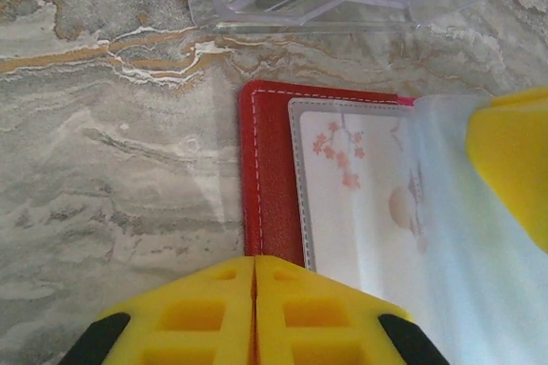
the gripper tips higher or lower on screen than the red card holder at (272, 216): lower
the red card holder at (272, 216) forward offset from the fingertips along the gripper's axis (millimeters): 10
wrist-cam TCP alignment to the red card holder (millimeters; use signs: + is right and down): (5, -11)
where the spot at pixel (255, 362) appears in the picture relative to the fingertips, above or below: below
